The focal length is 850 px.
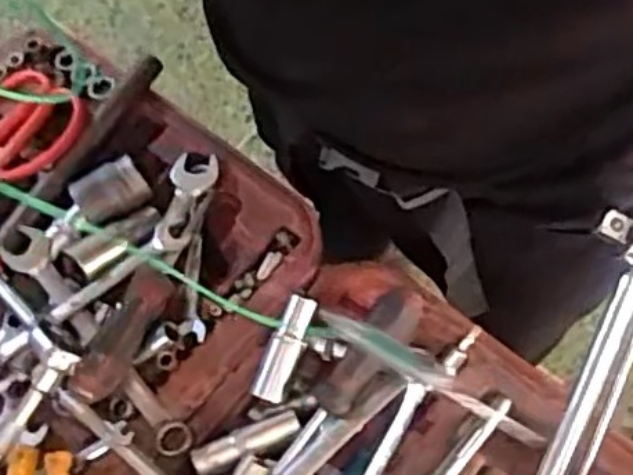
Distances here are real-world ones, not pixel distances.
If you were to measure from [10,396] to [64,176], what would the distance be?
17.5cm

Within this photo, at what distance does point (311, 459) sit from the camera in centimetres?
58.7

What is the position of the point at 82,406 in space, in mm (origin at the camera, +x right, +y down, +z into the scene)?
(-159, 118, 604)

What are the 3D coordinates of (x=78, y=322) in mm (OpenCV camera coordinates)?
(-173, 65, 653)

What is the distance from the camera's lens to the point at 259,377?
2.023 ft

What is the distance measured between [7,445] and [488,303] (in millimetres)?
383

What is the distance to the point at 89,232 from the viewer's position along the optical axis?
26.68 inches

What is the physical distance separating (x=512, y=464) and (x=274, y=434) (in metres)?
0.174

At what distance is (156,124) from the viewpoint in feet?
2.399

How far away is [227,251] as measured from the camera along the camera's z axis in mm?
690

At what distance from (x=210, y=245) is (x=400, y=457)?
227 mm

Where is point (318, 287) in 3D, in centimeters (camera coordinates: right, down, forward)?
(0.3, 4.0, 66.4)

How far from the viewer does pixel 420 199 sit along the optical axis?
53.6 centimetres

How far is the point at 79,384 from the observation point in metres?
0.592

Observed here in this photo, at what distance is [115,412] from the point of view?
0.622m

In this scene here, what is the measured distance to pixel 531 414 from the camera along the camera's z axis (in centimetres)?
59.7
